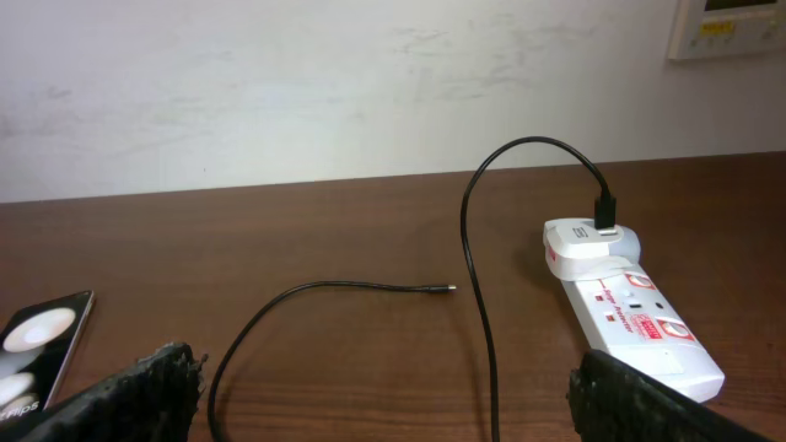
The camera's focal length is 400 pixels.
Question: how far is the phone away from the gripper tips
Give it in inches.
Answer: 17.4 inches

